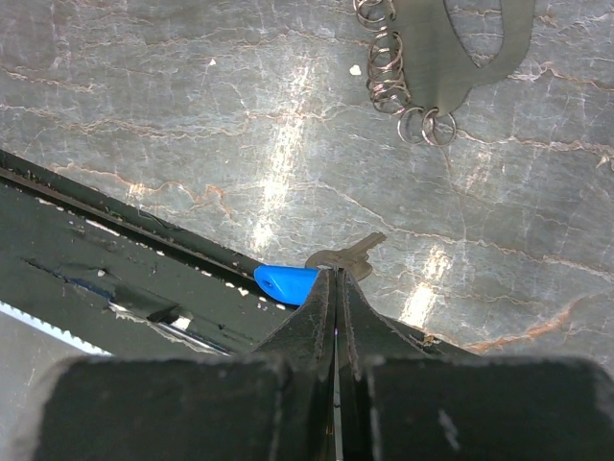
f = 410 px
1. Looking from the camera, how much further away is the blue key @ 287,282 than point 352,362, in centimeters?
Approximately 9.4 cm.
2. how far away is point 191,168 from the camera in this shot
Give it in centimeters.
Approximately 31.2 cm.
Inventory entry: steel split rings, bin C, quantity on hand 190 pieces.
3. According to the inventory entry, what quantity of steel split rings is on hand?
190 pieces
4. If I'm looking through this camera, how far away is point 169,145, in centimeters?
Approximately 31.2 cm.
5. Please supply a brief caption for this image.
Robot gripper above a veined grey surface
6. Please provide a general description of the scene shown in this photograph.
The photograph looks down on a grey, stone-patterned surface with pale and rust-coloured veins, bordered by a dark, worn strip. A key with a blue cover lies near the tips of the dark gripper at the bottom of the view. At the top, a dark grey, flat object with a row of metal rings along its side is partly visible.
